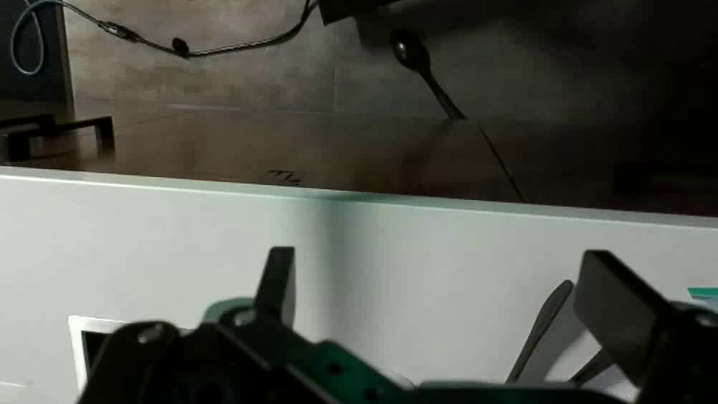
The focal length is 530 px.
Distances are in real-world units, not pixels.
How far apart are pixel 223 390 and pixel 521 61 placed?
1.344m

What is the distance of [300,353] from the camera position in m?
0.097

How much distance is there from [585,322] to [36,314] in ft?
2.016

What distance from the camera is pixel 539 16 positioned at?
1.294 meters

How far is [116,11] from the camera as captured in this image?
56.75 inches

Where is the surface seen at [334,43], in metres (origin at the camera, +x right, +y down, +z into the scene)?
(-0.066, -0.413, 1.375)

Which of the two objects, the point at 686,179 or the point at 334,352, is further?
the point at 686,179

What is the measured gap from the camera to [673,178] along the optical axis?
0.565 metres

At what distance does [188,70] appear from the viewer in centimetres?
145.3

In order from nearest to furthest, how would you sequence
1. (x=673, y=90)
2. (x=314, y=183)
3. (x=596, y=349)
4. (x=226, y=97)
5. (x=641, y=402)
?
(x=641, y=402), (x=596, y=349), (x=314, y=183), (x=673, y=90), (x=226, y=97)

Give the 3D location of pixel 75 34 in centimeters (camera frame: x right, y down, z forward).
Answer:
(-80.9, -47.7, 147.7)

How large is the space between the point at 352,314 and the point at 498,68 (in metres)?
0.994

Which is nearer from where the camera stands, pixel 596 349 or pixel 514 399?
pixel 514 399

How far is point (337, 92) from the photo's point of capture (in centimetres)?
140.8

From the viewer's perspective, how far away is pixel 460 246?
0.489 metres

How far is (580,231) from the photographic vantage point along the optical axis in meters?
0.470

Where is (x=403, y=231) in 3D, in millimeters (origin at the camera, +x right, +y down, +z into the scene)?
(42, 27, 494)

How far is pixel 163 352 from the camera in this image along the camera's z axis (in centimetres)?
10.1

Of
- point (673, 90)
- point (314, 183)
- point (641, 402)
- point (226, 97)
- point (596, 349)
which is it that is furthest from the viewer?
point (226, 97)

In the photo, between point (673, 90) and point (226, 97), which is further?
point (226, 97)

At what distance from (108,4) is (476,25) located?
99.5cm

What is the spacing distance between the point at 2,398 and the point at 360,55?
107.1cm

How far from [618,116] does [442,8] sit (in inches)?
20.05
